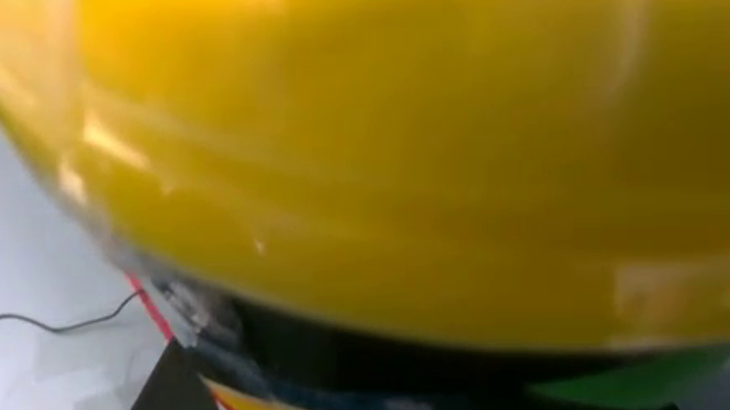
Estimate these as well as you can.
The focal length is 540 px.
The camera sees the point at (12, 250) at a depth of 125.5 cm.
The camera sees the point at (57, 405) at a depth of 108.5 cm.
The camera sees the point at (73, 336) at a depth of 115.8 cm.
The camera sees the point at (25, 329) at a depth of 116.5 cm.
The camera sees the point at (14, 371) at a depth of 111.8 cm.
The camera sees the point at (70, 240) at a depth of 127.0 cm.
